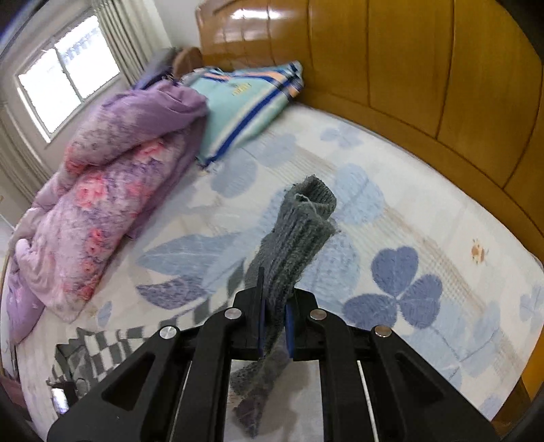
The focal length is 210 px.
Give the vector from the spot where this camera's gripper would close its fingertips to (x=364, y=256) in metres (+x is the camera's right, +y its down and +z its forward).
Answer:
(0.144, 0.018, 0.173)

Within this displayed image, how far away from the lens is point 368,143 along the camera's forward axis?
16.79 inches

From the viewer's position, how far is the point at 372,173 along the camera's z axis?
0.382m

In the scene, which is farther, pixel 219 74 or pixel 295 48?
pixel 219 74

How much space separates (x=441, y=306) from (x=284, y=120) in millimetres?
581

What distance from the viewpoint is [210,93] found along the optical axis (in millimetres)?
638

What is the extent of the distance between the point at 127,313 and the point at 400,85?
750 millimetres

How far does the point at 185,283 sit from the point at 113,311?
0.752 feet

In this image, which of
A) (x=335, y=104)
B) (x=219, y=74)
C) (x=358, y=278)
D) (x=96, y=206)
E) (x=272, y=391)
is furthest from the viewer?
(x=219, y=74)

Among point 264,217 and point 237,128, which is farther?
point 237,128

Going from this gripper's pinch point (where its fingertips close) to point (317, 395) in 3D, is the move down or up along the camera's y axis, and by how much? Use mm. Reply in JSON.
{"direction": "down", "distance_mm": 204}

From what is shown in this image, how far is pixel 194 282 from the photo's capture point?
357 mm

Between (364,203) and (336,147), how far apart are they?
0.169 m

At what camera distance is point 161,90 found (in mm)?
400

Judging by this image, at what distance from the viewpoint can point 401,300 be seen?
9.74 inches

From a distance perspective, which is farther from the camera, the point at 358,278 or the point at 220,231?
the point at 220,231

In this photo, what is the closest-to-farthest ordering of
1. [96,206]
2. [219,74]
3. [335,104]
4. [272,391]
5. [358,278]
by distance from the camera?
1. [272,391]
2. [358,278]
3. [96,206]
4. [335,104]
5. [219,74]

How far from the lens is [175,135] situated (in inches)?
19.10

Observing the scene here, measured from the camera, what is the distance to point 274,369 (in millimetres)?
236

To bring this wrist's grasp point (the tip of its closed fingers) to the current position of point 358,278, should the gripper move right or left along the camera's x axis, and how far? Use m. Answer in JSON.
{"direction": "right", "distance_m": 0.128}

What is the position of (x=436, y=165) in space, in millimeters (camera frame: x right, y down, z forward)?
(356, -121, 338)

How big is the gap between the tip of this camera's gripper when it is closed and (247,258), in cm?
23.4

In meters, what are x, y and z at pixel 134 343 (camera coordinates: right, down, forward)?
(-0.268, 0.239, 0.293)

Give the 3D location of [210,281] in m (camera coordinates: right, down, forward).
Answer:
(-0.108, 0.107, 0.351)

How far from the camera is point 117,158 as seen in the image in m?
0.421

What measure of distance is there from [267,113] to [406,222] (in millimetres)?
453

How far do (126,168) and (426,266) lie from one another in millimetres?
651
